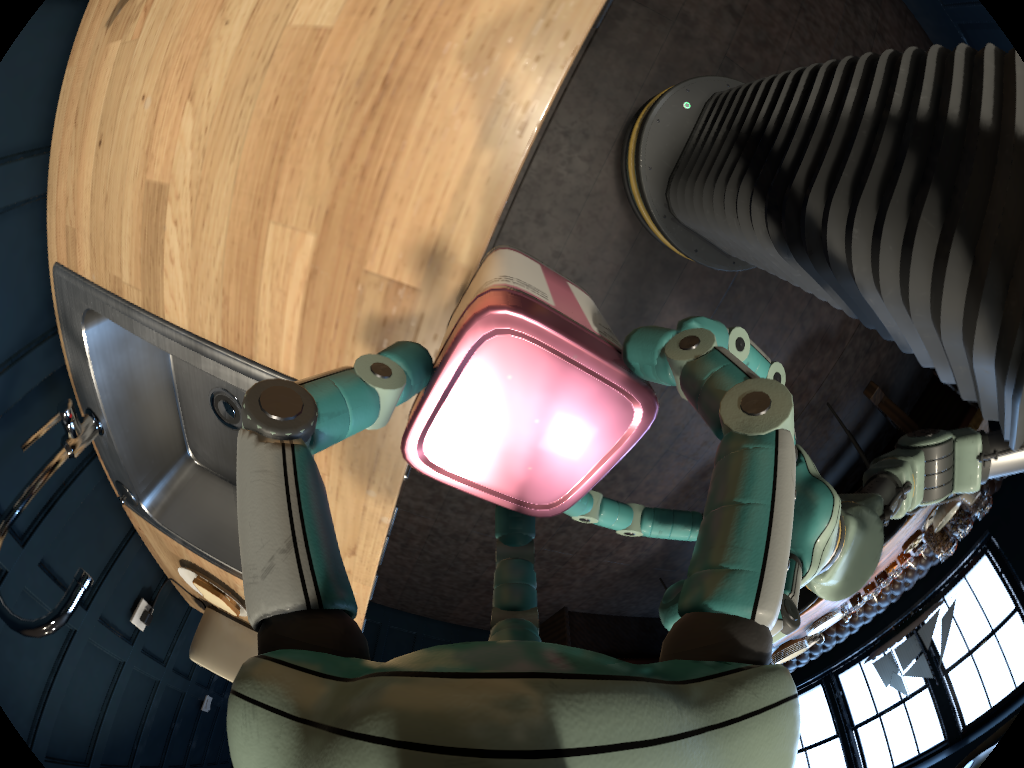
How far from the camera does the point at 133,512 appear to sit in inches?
17.40

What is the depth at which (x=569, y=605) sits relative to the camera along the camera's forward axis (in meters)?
2.238

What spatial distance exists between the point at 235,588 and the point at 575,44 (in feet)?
3.193

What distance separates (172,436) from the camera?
496 millimetres

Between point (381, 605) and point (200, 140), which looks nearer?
point (200, 140)

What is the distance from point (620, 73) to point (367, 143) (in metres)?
1.059

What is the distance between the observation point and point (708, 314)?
1.162 meters

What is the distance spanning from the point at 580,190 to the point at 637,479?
1237mm

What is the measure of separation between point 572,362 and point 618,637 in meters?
2.932

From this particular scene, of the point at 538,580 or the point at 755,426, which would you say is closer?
the point at 755,426

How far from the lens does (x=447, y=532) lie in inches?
70.25

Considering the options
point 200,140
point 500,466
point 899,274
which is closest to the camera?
point 500,466

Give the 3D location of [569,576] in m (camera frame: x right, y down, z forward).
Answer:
(0.354, 1.184, 2.011)

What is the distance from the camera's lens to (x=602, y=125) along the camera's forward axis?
867 millimetres

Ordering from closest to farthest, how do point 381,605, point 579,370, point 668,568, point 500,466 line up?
point 579,370, point 500,466, point 668,568, point 381,605

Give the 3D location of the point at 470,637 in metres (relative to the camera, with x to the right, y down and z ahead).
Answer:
(-0.329, 2.012, 2.397)

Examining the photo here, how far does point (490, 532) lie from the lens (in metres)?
1.773

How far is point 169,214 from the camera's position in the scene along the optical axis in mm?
186

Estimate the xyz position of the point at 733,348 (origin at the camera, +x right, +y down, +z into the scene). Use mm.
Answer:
(98, -16, 140)

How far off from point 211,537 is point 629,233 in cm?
133.7

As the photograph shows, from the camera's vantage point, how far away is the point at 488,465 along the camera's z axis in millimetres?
134

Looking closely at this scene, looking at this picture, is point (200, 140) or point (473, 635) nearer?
point (200, 140)

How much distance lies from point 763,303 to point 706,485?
94.4cm
